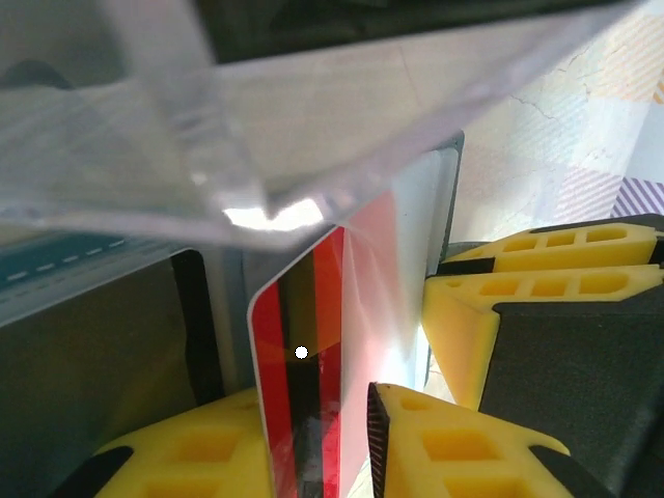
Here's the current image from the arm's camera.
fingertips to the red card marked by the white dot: 2.4 cm
